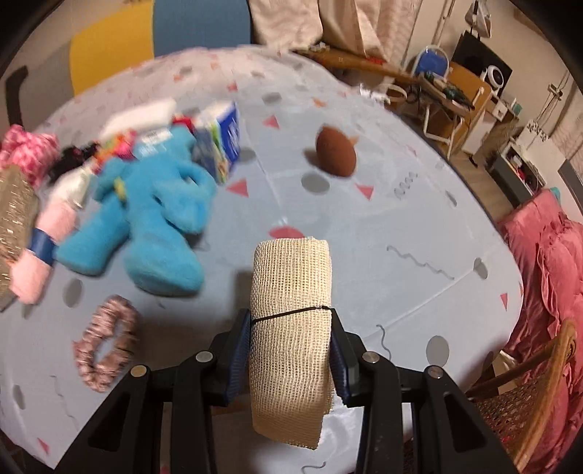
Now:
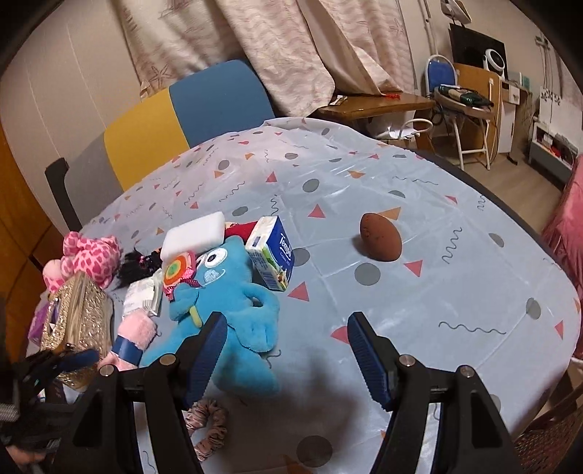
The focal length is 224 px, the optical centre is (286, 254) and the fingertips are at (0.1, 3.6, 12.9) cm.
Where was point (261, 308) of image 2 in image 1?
[195, 186]
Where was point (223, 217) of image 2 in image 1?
[174, 105]
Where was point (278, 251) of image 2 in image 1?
[226, 134]
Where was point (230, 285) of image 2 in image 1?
[166, 160]
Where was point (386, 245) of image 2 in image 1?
[341, 160]
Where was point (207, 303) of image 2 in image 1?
[137, 174]
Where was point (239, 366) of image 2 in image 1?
[159, 243]
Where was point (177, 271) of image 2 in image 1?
[113, 147]
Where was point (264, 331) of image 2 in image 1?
[194, 209]
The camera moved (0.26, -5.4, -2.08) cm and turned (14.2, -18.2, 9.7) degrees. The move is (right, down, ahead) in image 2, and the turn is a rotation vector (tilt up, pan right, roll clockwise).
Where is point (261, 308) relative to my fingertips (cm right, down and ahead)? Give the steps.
Same point in image 1: (195, 186)
Lens distortion: too large to triangulate
Depth ≈ 20.5 cm
Right of the camera ≈ -2.4 cm
Down from the camera ≈ 5.1 cm
From the fingertips = (right, down, depth) − fingertips = (-2.4, 5.1, 20.5) − (0.1, 3.6, 12.9) = (-2.5, 1.5, 7.6) cm
Would closing now pinch that exact spot? no
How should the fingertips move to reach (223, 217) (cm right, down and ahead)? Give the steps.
Same point in image 1: (174, 105)
Lens distortion: too large to triangulate
Depth ≈ 29.8 cm
Right of the camera ≈ -8.8 cm
Down from the camera ≈ -5.2 cm
From the fingertips = (right, down, depth) − fingertips = (-8.8, -5.2, 29.8) − (0.1, 3.6, 12.9) = (-8.9, -8.8, 16.9) cm
Would closing now pinch that exact spot? no
